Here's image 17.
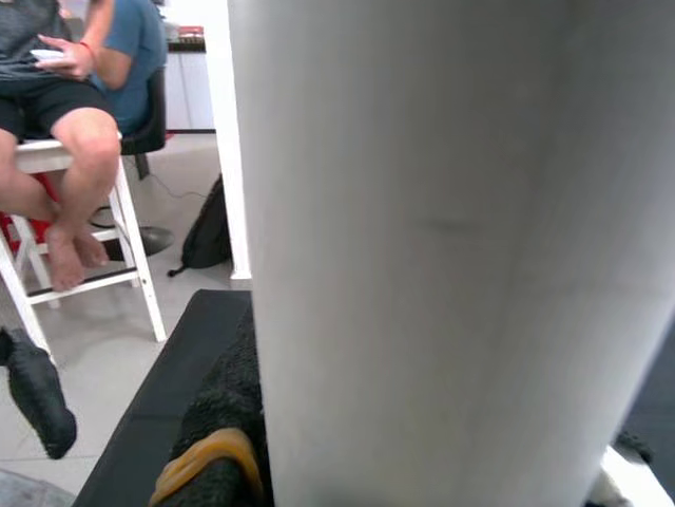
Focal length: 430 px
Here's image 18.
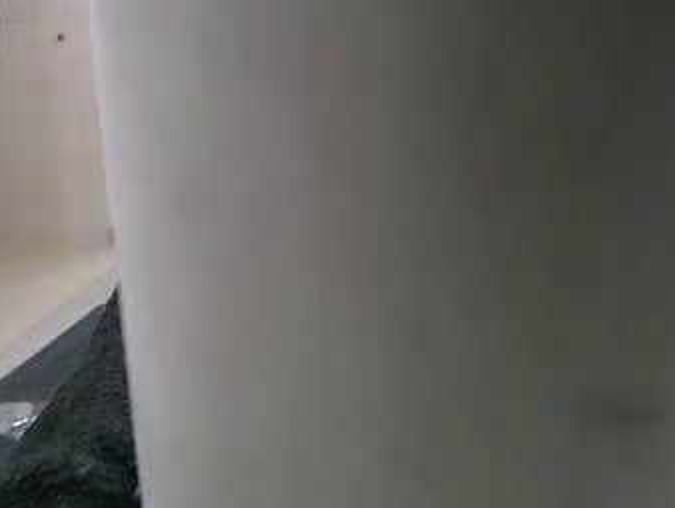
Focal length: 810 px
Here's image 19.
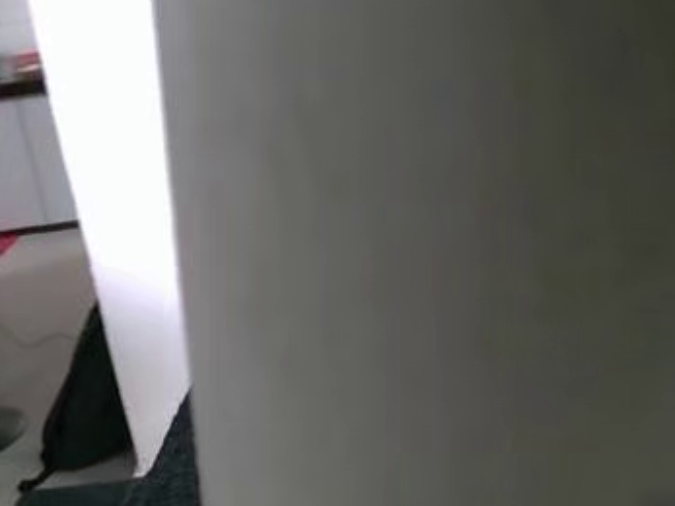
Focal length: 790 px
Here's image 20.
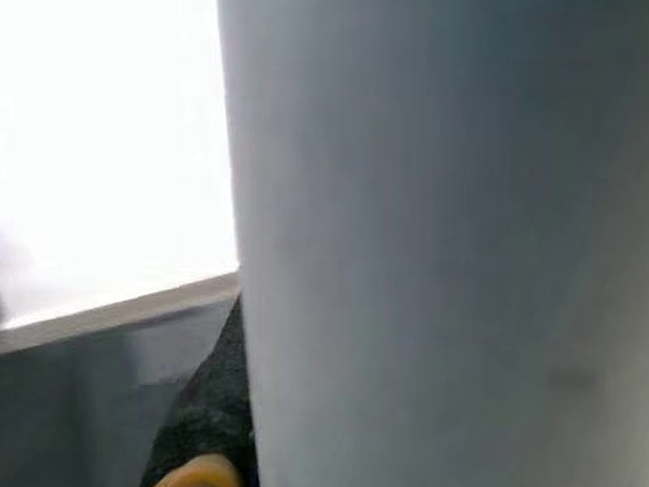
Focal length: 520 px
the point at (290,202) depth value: 55 mm
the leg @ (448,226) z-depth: 49 mm
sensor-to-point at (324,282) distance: 55 mm
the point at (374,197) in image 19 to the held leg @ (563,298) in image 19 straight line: 14 mm
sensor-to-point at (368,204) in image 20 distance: 50 mm
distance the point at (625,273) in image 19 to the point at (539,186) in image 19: 8 mm
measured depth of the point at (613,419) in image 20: 55 mm
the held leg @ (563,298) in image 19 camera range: 49 mm
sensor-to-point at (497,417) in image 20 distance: 55 mm
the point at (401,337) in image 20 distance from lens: 54 mm
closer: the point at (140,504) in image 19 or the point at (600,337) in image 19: the point at (600,337) in image 19
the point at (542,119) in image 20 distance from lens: 45 mm
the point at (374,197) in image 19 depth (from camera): 51 mm
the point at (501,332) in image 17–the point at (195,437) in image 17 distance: 46 mm
